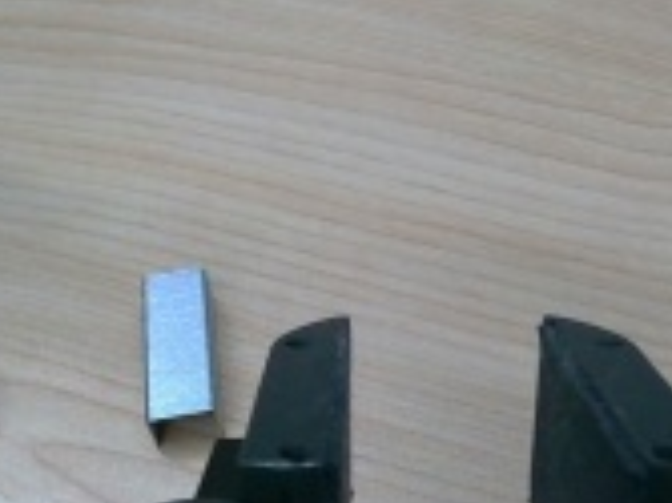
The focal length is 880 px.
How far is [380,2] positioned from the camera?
0.832 ft

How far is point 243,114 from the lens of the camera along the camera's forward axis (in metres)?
0.225

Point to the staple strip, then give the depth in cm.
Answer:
(179,344), 16.7 cm

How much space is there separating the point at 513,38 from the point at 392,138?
0.050 metres

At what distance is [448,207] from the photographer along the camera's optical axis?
0.198 meters

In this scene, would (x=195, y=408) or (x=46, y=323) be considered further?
(x=46, y=323)

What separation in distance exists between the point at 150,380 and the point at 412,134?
0.299ft

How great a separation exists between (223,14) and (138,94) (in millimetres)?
39

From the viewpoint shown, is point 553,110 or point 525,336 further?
point 553,110

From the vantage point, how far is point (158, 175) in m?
0.213

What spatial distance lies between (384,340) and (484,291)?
2.4 centimetres

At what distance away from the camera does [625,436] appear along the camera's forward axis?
7.3cm

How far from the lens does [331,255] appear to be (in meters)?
0.191

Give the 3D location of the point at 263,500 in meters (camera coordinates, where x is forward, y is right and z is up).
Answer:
(0.073, -0.006, -0.021)

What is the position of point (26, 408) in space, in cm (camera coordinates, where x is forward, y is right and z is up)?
(17.1, -6.0, -3.1)

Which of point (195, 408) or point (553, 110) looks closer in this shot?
point (195, 408)

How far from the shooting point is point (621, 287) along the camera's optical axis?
0.179 meters

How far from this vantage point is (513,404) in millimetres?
162
